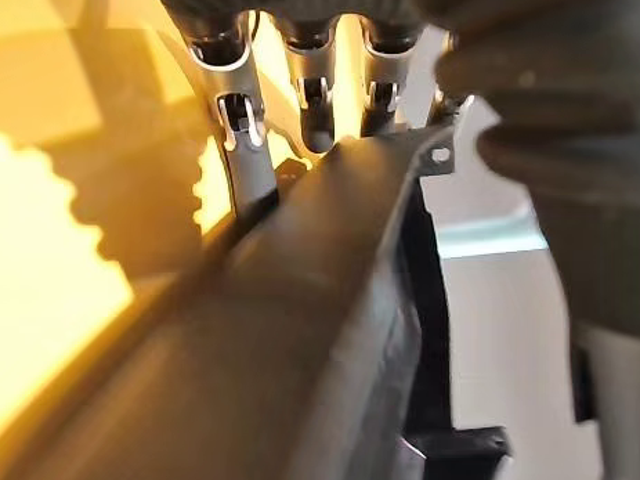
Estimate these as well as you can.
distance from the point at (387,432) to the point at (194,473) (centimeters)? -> approximately 8.1 centimeters
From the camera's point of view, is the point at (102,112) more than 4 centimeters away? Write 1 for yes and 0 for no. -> 1
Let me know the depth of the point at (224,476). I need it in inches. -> approximately 2.7 inches
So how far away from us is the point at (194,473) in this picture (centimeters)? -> approximately 6.9 centimeters
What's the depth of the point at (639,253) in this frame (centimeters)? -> approximately 5.0 centimeters
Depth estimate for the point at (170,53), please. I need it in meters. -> approximately 0.116 meters
